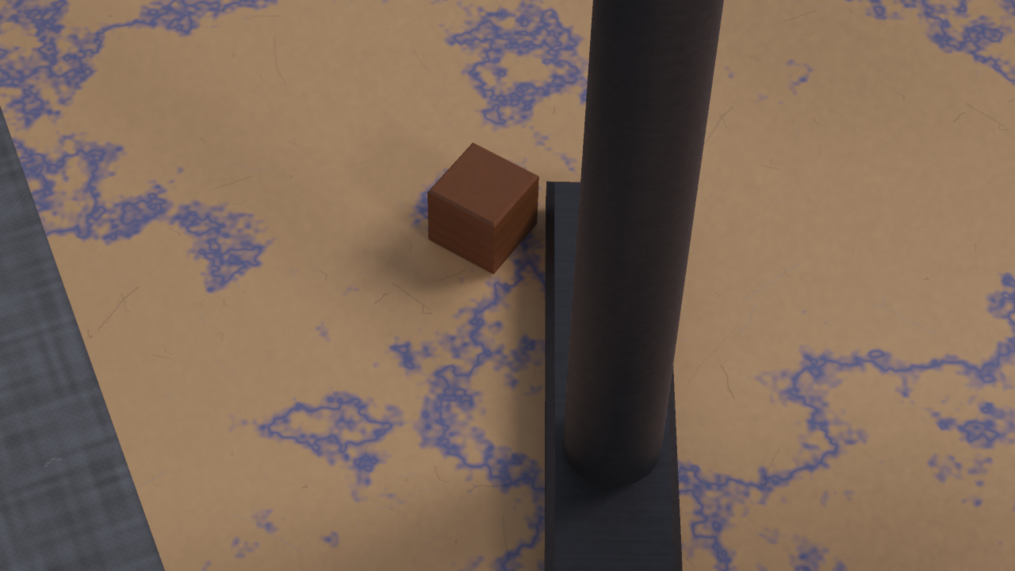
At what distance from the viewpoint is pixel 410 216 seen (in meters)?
0.520

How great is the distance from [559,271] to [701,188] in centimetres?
5.4

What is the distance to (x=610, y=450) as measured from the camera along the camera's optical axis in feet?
1.465

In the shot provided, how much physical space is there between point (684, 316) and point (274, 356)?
10.1 cm

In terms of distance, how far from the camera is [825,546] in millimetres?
463

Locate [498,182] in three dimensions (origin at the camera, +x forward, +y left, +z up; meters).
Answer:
(0.502, 0.002, 0.025)

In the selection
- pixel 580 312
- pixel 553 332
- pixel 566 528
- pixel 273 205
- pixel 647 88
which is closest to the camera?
pixel 647 88

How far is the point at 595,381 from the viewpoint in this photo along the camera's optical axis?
428 mm

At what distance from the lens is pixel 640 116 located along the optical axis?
36.1 cm

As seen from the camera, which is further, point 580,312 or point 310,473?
point 310,473

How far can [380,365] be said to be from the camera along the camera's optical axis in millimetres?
492

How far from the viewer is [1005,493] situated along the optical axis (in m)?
0.473

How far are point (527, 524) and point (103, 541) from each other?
9.6 centimetres

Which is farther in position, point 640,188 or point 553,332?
point 553,332

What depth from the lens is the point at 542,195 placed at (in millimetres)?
525

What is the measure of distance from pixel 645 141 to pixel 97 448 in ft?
0.575

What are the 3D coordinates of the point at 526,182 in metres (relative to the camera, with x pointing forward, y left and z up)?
(0.502, -0.005, 0.025)
